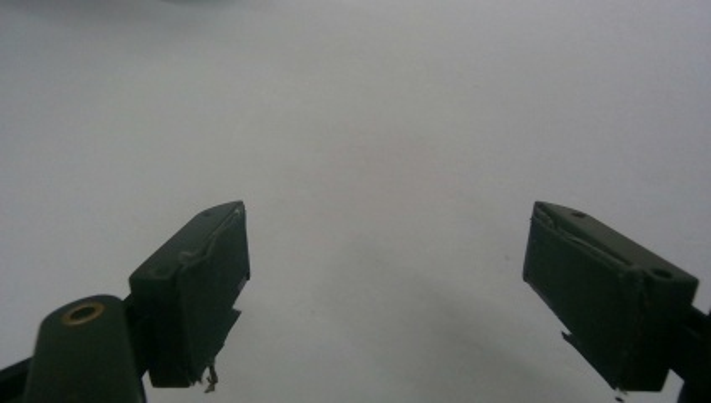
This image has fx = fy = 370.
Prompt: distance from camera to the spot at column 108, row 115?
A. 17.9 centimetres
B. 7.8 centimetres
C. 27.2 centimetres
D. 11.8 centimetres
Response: A. 17.9 centimetres

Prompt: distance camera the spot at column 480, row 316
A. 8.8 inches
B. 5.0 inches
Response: B. 5.0 inches

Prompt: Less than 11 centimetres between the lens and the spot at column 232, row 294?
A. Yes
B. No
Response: A. Yes

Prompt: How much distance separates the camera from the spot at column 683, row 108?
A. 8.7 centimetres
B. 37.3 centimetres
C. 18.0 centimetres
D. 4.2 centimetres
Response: C. 18.0 centimetres

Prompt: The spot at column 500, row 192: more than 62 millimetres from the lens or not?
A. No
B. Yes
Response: B. Yes

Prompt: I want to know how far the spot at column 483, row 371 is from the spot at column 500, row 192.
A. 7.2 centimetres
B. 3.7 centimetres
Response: A. 7.2 centimetres

